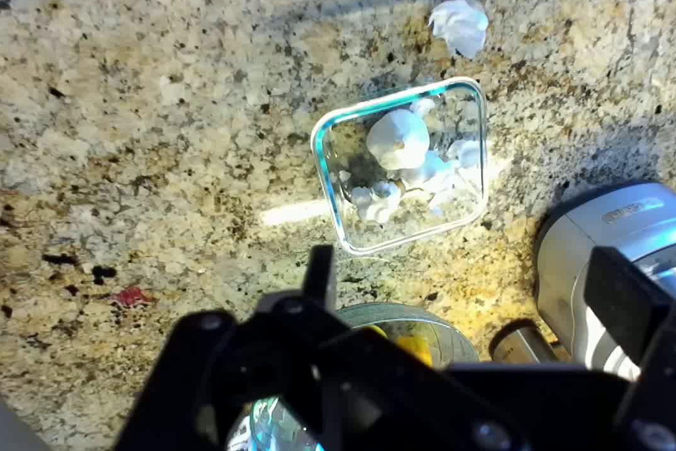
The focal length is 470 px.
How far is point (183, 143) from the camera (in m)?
0.437
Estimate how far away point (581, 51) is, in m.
0.493
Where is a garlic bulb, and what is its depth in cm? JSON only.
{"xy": [397, 143], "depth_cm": 44.2}
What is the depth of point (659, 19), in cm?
49.7
